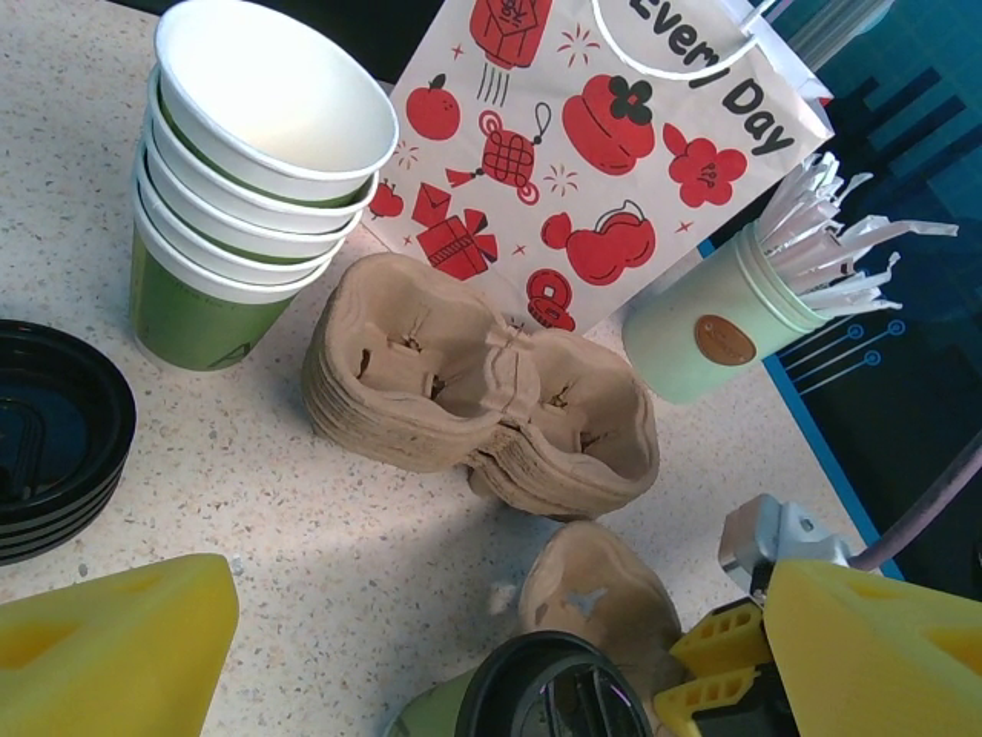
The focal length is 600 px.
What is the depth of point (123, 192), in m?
0.36
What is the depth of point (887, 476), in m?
0.70
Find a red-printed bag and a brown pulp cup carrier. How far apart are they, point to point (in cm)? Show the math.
Red-printed bag: at (585, 137), depth ≈ 35.8 cm
Brown pulp cup carrier: at (421, 380), depth ≈ 35.2 cm
Gap across the image ≈ 17.5 cm
Depth gap = 35.8 − 35.2 = 0.6 cm
Straight-line distance = √(gap across the image² + depth gap²) = √(17.5² + 0.6²) = 17.5 cm
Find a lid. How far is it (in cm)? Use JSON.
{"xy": [547, 684], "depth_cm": 21.9}
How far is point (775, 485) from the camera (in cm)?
61.2
